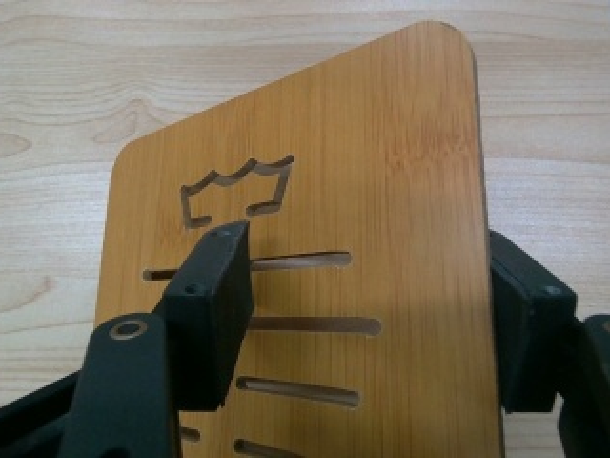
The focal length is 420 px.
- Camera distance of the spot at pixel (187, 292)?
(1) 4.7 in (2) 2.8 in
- 2
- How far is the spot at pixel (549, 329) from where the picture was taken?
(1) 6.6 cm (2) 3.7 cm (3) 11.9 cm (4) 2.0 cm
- 1
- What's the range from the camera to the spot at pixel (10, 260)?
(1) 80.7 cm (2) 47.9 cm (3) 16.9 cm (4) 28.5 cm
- 3
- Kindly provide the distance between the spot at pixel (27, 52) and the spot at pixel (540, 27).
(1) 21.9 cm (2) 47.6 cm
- 1
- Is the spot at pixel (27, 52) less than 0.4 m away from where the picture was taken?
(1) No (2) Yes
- 2
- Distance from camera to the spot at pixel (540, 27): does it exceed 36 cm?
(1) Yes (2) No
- 2
